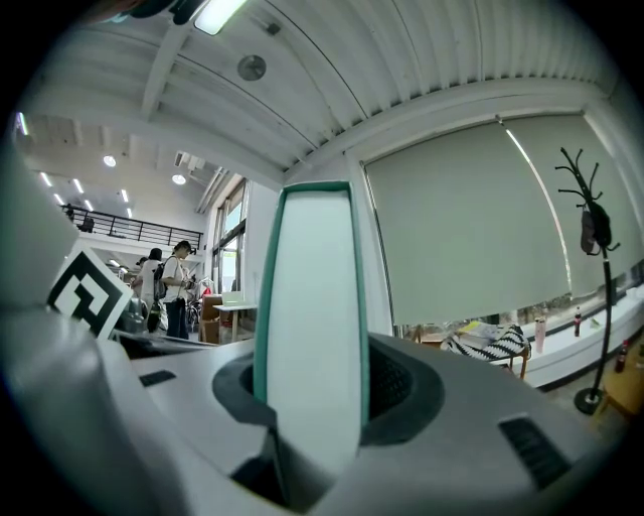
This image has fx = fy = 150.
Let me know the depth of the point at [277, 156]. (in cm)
176.4 centimetres
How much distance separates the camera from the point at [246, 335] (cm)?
147.6 centimetres
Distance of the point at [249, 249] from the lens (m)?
2.649 metres
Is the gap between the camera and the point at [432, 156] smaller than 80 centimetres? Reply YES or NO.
NO
